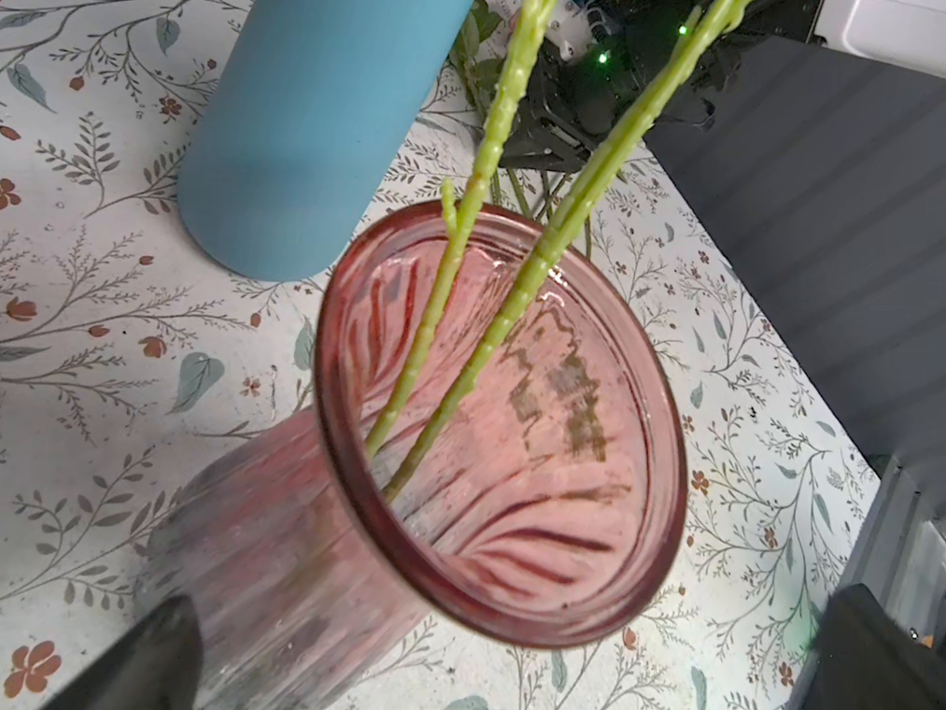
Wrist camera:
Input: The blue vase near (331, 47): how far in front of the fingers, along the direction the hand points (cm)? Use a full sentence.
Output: The along-axis distance from the fingertips to the blue vase near (331, 47) works out to 20.6 cm.
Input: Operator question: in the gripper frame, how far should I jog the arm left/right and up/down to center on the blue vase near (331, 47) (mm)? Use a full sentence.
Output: The alignment correction needed for the blue vase near (331, 47) in the end effector's frame is 73 mm to the left and 47 mm up.
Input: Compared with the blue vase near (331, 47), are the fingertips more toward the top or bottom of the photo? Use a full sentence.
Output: The fingertips are nearer the bottom of the photo than the blue vase near (331, 47).
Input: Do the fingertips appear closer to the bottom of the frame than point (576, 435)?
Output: Yes.
